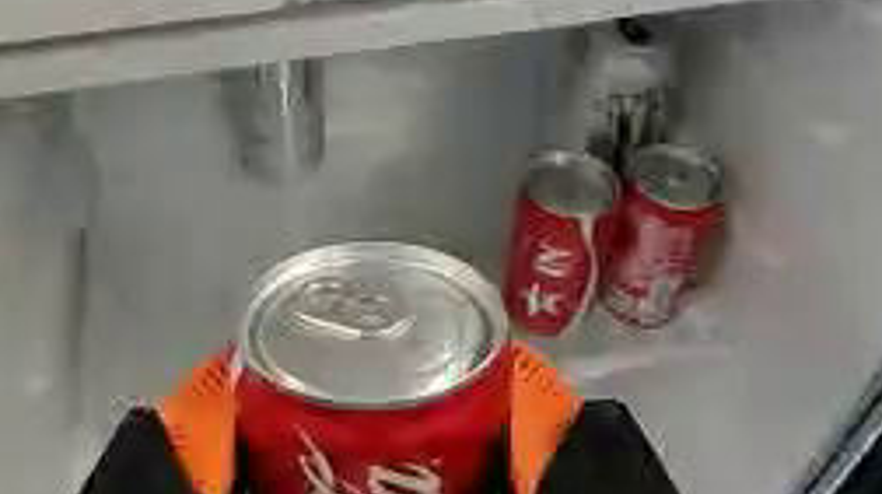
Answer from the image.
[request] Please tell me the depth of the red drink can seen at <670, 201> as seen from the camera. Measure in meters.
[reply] Close to 0.46 m.
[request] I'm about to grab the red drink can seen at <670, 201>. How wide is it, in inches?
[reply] Best guess: 2 in.
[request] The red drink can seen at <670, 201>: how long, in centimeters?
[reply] around 11 cm
